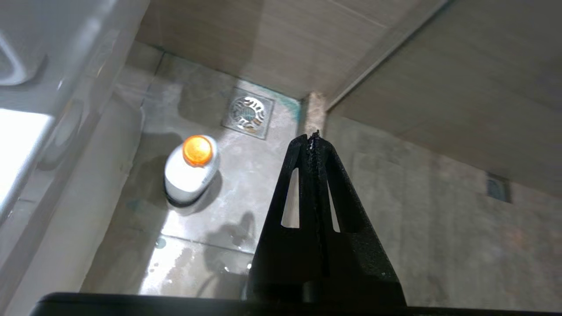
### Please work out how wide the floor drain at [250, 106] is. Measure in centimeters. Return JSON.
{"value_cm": 9.6}

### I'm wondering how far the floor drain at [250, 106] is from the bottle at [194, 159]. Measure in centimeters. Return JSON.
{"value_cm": 37.9}

